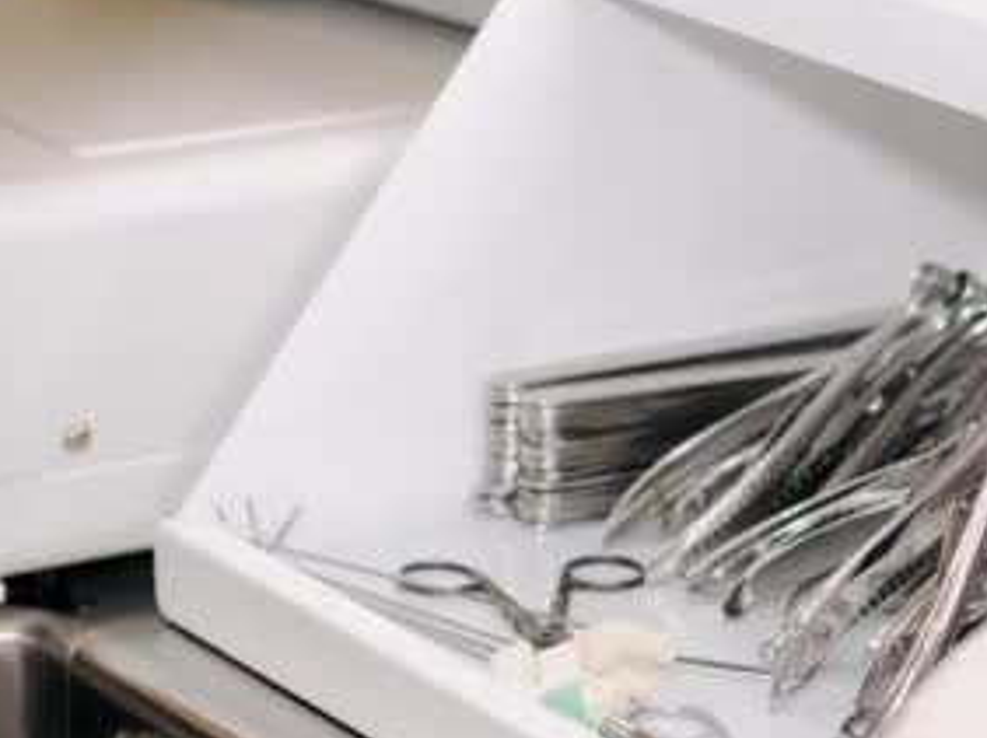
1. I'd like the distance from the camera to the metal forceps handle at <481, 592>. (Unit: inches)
50.4 inches
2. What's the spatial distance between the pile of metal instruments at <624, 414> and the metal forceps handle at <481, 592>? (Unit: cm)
8.4 centimetres
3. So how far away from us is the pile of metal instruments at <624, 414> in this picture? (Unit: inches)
52.6 inches
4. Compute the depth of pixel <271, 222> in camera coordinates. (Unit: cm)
134.6 centimetres
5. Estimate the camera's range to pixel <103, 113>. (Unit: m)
1.365 metres
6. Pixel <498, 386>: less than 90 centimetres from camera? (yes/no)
no
